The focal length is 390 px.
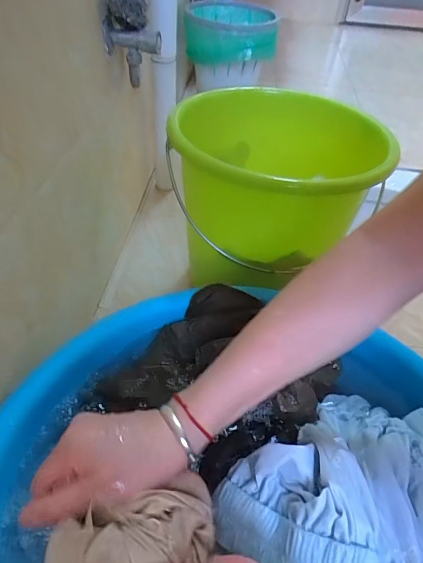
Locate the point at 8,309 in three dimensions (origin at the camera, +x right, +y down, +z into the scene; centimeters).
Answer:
(-20.7, 2.9, 39.9)

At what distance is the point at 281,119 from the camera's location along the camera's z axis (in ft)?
2.248

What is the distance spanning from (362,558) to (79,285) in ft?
1.441

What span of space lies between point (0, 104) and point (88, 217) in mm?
252

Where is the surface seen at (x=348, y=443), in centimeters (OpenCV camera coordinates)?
(12.7, 15.0, 36.3)

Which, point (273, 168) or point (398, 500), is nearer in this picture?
point (398, 500)

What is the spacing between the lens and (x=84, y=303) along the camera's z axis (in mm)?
552

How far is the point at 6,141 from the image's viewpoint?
14.48 inches

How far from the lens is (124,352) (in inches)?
17.95

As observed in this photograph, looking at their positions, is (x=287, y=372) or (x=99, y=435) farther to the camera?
(x=287, y=372)

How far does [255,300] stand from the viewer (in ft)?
1.542

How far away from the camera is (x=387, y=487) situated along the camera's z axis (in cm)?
30.5

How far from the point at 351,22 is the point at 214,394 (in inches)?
97.98

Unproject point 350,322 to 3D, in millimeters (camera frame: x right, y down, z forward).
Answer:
(109, 33, 308)

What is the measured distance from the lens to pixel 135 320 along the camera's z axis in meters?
0.458

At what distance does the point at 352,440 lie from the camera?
36.8cm

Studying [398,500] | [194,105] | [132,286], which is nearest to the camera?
[398,500]

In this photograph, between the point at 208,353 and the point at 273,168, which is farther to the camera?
the point at 273,168

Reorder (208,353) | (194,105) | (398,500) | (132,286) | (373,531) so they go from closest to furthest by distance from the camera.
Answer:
(373,531) → (398,500) → (208,353) → (194,105) → (132,286)

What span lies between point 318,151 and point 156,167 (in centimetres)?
44.9

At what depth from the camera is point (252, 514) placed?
0.957ft

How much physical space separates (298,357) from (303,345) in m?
0.010

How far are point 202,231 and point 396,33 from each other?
7.194 feet
